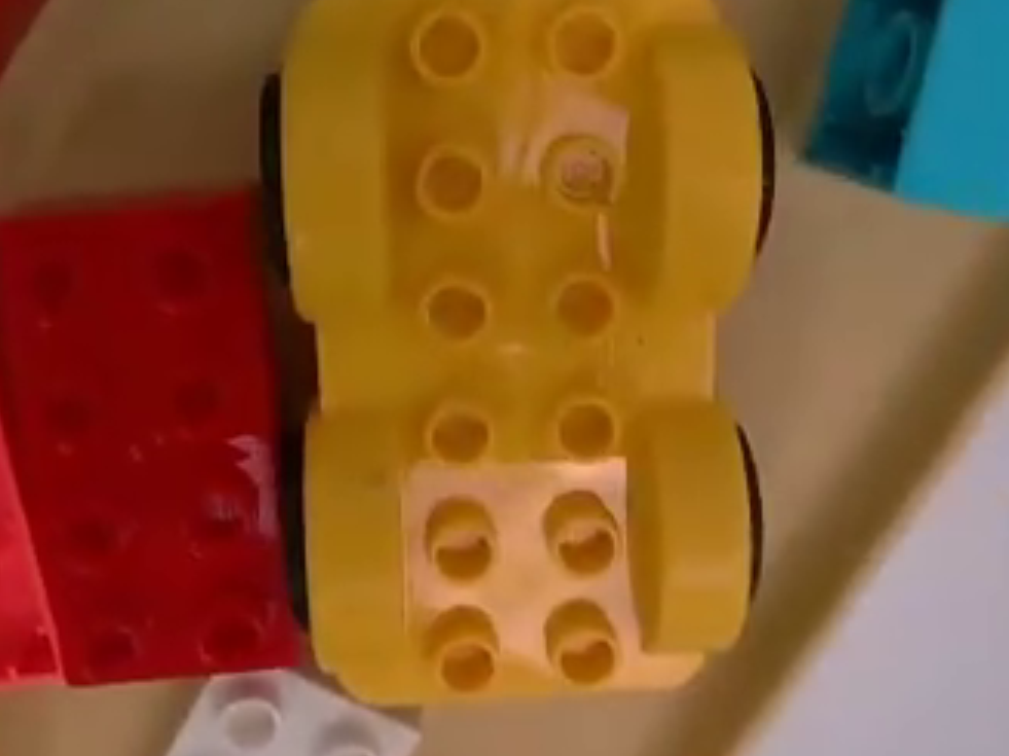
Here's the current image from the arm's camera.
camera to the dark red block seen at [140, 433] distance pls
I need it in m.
approx. 0.154m
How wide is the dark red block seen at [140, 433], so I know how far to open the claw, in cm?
approx. 3.4cm
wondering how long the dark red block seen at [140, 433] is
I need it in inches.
approx. 2.5in
